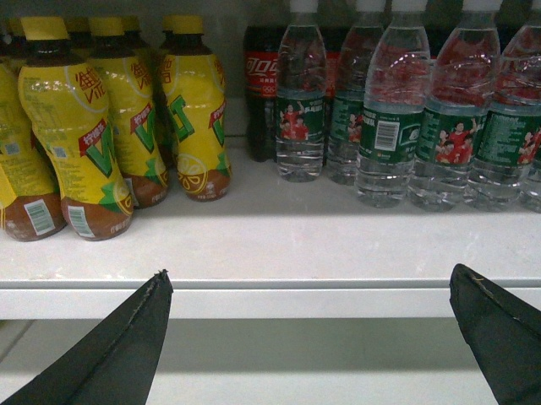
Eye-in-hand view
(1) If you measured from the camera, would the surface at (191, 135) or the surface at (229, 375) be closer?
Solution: the surface at (191, 135)
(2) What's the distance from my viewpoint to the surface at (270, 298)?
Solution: 304 mm
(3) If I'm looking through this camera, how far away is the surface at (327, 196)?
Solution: 442 mm
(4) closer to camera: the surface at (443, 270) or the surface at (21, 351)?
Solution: the surface at (443, 270)
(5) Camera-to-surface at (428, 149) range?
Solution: 375 mm
